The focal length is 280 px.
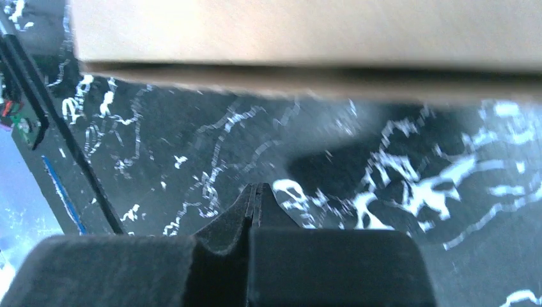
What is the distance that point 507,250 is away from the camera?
122 millimetres

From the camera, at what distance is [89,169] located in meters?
0.315

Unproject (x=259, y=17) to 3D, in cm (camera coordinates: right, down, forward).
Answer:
(-0.4, -4.6, 9.2)

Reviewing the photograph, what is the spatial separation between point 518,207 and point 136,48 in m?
0.179

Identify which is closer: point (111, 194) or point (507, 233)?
point (507, 233)

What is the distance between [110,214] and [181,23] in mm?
278

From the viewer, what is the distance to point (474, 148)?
4.72 inches

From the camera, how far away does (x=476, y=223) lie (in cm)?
12.6

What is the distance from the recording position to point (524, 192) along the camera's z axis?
0.376 ft

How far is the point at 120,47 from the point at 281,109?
0.287 ft

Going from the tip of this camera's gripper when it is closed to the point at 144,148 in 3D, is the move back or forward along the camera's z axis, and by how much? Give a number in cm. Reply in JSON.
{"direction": "forward", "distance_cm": 9.5}

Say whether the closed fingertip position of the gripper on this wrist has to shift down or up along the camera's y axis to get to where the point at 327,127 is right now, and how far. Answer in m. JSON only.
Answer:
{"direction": "up", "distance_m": 0.033}

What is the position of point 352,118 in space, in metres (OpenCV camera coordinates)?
(0.042, -0.020, 0.144)

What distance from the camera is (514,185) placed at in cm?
11.6

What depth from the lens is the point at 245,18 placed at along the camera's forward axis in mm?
95

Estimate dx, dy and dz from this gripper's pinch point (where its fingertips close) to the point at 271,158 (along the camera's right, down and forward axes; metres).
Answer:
(0.008, -0.016, 0.027)

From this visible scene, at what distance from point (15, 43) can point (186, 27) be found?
1.208ft

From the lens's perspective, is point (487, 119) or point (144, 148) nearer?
point (487, 119)

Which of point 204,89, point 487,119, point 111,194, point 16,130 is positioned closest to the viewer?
point 487,119

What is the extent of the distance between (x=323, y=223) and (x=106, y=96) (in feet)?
0.744

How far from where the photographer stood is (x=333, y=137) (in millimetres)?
152

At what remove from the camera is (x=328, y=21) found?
84 mm

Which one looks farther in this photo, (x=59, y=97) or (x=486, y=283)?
(x=59, y=97)

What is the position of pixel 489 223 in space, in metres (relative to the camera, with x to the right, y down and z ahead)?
(0.098, 0.030, 0.124)

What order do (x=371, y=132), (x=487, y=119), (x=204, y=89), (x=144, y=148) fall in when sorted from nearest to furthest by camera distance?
(x=487, y=119)
(x=371, y=132)
(x=204, y=89)
(x=144, y=148)

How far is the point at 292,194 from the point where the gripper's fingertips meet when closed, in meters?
0.034

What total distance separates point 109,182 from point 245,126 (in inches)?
7.65
